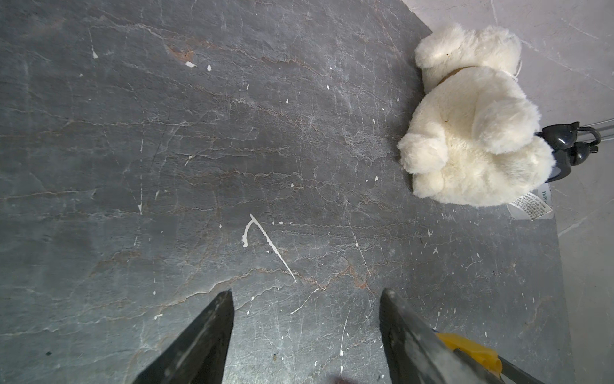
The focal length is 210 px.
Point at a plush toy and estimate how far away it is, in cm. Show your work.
Location: (476, 157)
Endpoints: (439, 30), (490, 205)
Size in the image = √((490 − 439)² + (205 − 30)²) = 182 px
Physical size ≈ 22.5 cm
Distance from the camera = focal length × physical size ÷ size in the image = 210 × 22.5 ÷ 182 = 26.0 cm
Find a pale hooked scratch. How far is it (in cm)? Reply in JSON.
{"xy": [252, 220], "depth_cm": 18.4}
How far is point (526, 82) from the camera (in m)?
0.471
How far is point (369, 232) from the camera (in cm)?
24.2
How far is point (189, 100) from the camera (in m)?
0.174
